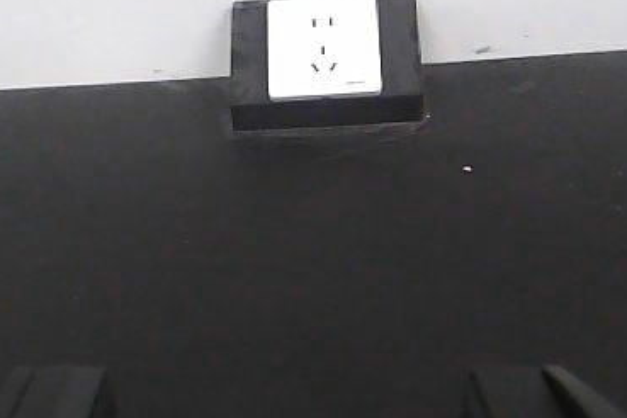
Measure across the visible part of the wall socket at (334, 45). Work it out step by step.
Physical size: about 8.7 cm
Endpoints: (267, 49), (379, 43)
Apparent size = sqrt((379 - 267)^2 + (49 - 43)^2) = 112 px
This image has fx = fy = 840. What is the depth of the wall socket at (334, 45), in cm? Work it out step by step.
Distance from the camera = focal length * physical size / apparent size = 840 * 8.7 / 112 = 65.2 cm
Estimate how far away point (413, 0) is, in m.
0.664
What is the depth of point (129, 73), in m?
0.731
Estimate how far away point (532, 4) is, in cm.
68.1
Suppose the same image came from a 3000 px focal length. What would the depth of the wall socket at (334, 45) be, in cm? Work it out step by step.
Distance from the camera = focal length * physical size / apparent size = 3000 * 8.7 / 112 = 233.0 cm
